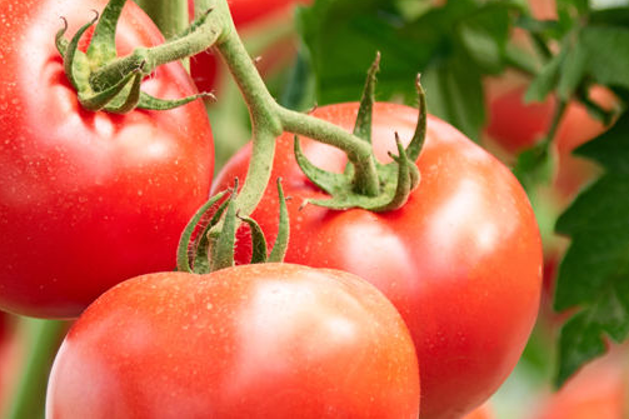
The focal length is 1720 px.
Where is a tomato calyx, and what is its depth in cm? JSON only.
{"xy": [384, 174], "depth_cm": 37.5}
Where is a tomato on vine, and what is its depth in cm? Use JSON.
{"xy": [43, 146], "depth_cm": 33.7}
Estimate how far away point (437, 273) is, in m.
0.366
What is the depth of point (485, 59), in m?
0.524
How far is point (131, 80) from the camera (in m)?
0.335
